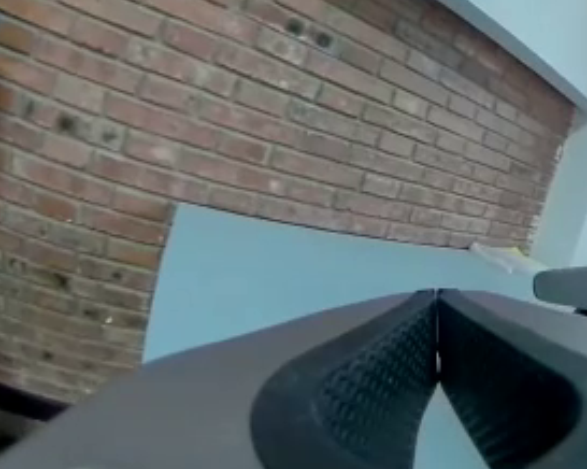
Point (x=295, y=128) is how far from the camera, in meters? Round it. Digits only.
Answer:
0.75
Looking at this photo, would you say point (x=291, y=345) is nearer to the camera than point (x=446, y=93)? Reply YES or NO.
Answer:
YES.
Could you estimate how far point (x=424, y=181) is from the camera, in meters? Round it. Digits only.
Answer:
0.88
Which is further into the scene, point (x=489, y=263) or point (x=491, y=61)?
Answer:
point (x=489, y=263)
Is it more than 0.4 meters from the camera to point (x=250, y=54)? Reply YES or NO.
Answer:
YES.
